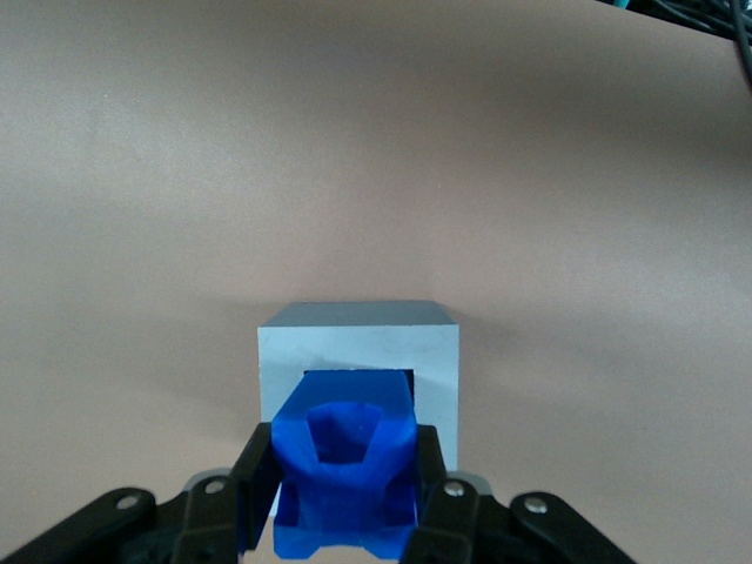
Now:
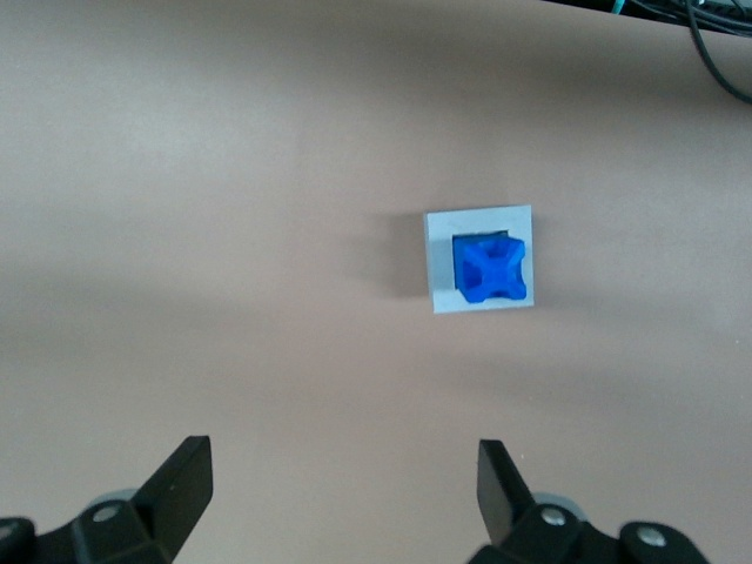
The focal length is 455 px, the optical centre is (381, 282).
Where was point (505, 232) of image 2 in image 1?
[408, 371]
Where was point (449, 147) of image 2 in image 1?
[340, 196]
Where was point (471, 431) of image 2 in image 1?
out of view
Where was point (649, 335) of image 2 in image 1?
[649, 523]
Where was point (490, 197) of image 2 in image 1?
[404, 285]
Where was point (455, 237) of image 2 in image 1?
[308, 372]
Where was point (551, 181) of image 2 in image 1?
[506, 266]
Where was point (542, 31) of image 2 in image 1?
[503, 21]
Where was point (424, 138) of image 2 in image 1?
[299, 177]
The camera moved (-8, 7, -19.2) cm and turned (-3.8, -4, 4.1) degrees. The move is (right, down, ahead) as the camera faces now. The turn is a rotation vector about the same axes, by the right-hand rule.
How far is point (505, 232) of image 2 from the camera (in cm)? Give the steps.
In image 1: (408, 371)
Lens distortion: small
Without the rotation = (408, 371) rotated by (3.8, 4, -4.1) degrees = (445, 337)
Parallax in y = 337 - 232 = 105 px
Pixels from centre = 337 - 282 = 55 px
Depth = (focal length × move down - pixels from centre × move ahead) / parallax = (455 × 7 - 55 × (-19.2)) / 105 = (3185 - (-1056)) / 105 = 4241 / 105 = 40.4 cm
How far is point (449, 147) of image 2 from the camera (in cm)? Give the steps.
In image 1: (340, 196)
Lens distortion: small
Without the rotation = (340, 196) rotated by (3.8, 4, -4.1) degrees = (364, 167)
Parallax in x = 364 - 449 = -85 px
Pixels from centre = 364 - 381 = -17 px
Depth = (focal length × move right - pixels from centre × move ahead) / parallax = (455 × (-8) - (-17) × (-19.2)) / (-85) = (-3640 - 326.4) / (-85) = -3966.4 / (-85) = 46.7 cm
